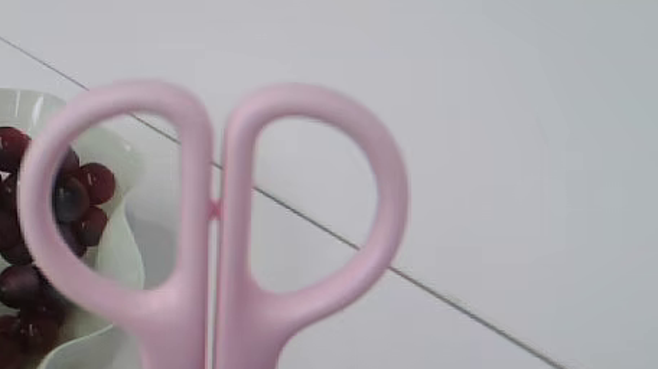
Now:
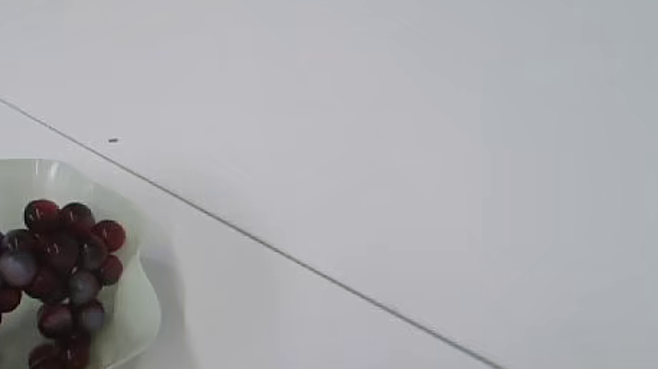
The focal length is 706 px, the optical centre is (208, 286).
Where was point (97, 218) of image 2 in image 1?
[82, 159]
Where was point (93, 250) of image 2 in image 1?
[69, 196]
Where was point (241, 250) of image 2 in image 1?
[264, 218]
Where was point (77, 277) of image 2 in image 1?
hidden
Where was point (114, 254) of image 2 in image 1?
[100, 206]
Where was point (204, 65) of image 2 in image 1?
[240, 7]
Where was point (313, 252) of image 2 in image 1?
[355, 225]
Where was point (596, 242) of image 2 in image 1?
out of view
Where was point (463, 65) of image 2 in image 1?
[562, 10]
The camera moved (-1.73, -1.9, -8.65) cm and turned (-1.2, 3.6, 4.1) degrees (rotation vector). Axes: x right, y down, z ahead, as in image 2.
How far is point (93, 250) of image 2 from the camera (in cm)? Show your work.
In image 1: (69, 196)
Lens distortion: small
With the camera's turn undone = (69, 196) rotated by (1.2, -3.6, -4.1) degrees = (15, 191)
Parallax in x = 15 - 93 = -78 px
Pixels from centre = 15 - 208 = -193 px
Depth = (focal length * move right - pixels from centre * move ahead) / parallax = (706 * (-1.73) - (-193) * (-8.65)) / (-78) = (-1221.38 - 1669.45) / (-78) = -2890.83 / (-78) = 37.1 cm
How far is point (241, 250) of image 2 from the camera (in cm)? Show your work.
In image 1: (264, 218)
Lens distortion: small
With the camera's turn undone = (264, 218) rotated by (1.2, -3.6, -4.1) degrees = (214, 201)
Parallax in y = 201 - 250 = -49 px
Pixels from centre = 201 - 286 = -85 px
Depth = (focal length * move down - pixels from centre * move ahead) / parallax = (706 * (-1.9) - (-85) * (-8.65)) / (-49) = (-1341.4 - 735.25) / (-49) = -2076.65 / (-49) = 42.4 cm
